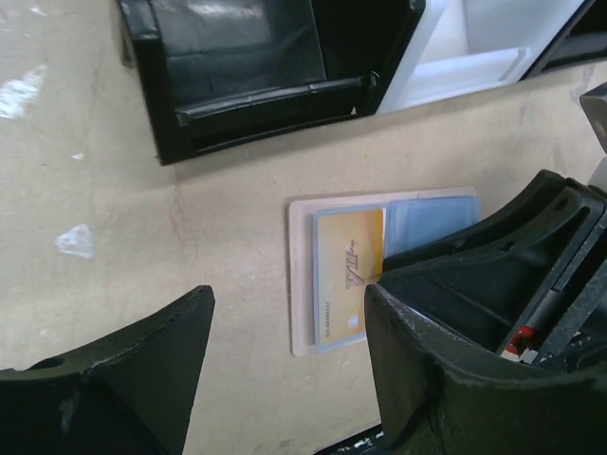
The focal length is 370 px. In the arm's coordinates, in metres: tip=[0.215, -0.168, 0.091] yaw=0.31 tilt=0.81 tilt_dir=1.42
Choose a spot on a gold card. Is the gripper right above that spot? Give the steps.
Gold card: at (348, 251)
Where the gripper would land: (236, 257)
Error right in the image ≈ 0.077 m
Error up in the image ≈ -0.002 m
Image right, in the arm's axes = (cos(yaw), sin(yaw)) = (cos(0.31), sin(0.31)) = (0.952, 0.305)
Image up, in the arm's axes = (-sin(yaw), cos(yaw)) = (-0.305, 0.952)
Move = error right * image right + error up * image up = 0.077 * (0.952, 0.305) + (-0.002) * (-0.305, 0.952) = (0.074, 0.022) m
New position = tip + move = (0.215, -0.168) + (0.074, 0.022) = (0.289, -0.146) m
Distance to move = sqrt(0.074^2 + 0.022^2) = 0.077 m
Lined up (within 0.02 m)? 0.077 >= 0.02, so no
